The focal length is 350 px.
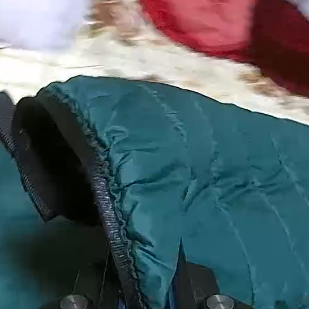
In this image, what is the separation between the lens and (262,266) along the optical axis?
139mm

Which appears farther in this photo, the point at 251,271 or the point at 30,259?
the point at 30,259

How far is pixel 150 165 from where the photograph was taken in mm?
104

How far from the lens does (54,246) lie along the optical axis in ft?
0.815

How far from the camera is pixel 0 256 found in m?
0.234

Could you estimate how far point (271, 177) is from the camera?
0.551 feet

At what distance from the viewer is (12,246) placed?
9.41 inches

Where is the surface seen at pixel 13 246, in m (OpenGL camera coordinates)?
(-0.105, -0.069, -0.239)

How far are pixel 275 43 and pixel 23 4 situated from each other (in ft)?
2.684

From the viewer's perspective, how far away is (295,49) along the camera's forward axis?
1128 mm

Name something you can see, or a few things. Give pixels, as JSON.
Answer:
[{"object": "sleeve", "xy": [204, 180]}]

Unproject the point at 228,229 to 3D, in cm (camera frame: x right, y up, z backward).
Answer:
(3.2, -3.2, -14.5)

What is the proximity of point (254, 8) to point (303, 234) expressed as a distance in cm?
105.8

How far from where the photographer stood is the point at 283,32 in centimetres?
110.1

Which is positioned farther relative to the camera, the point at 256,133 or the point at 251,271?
the point at 256,133

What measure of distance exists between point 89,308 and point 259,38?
1.109m

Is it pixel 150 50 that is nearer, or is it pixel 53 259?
pixel 53 259

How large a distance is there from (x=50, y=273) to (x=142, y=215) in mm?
175
